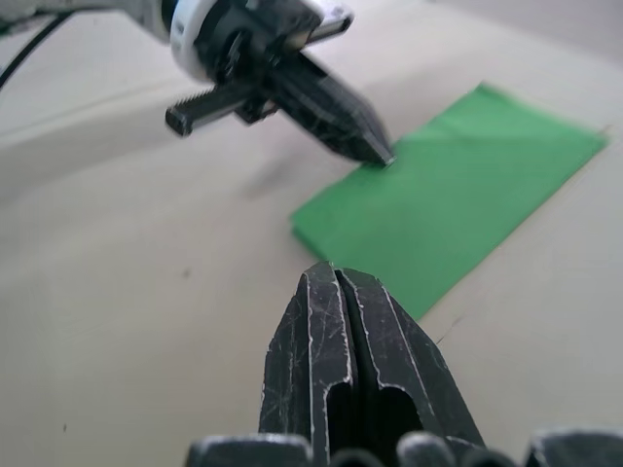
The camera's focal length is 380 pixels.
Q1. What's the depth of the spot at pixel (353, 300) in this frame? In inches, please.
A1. roughly 2.9 inches

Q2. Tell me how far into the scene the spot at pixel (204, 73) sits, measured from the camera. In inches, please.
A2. roughly 7.7 inches

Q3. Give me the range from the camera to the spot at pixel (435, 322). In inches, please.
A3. roughly 5.7 inches

